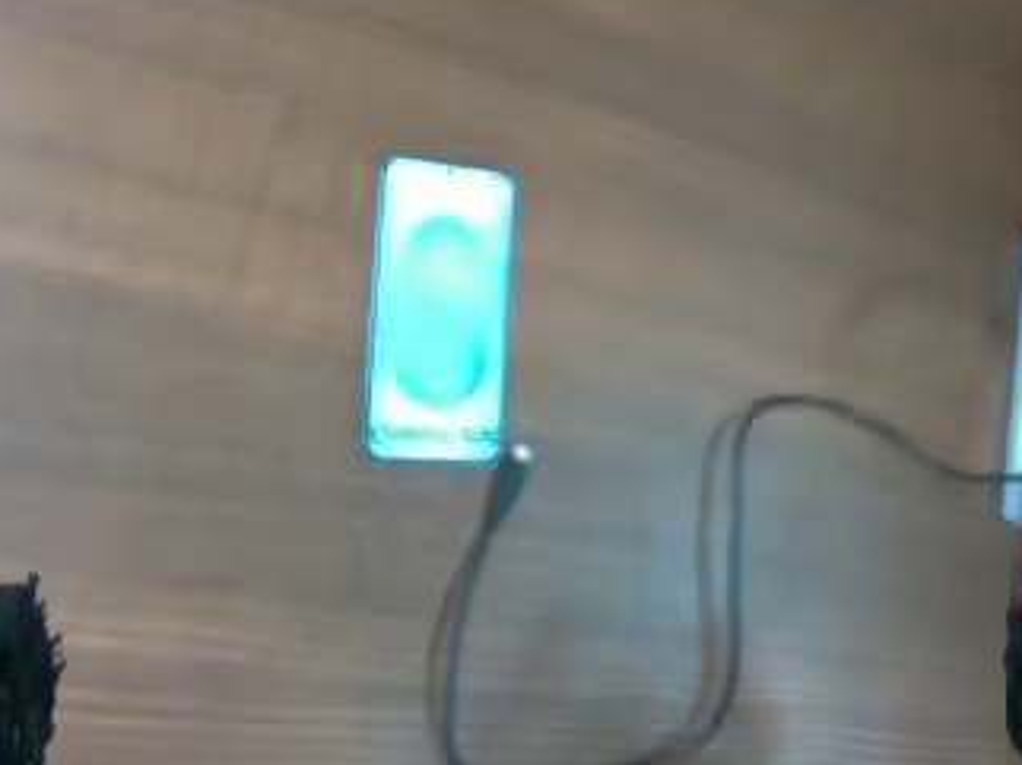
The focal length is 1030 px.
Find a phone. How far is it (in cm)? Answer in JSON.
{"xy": [445, 201], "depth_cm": 51.3}
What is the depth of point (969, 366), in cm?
68.7
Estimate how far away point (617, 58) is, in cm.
57.5
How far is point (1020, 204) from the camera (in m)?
0.72
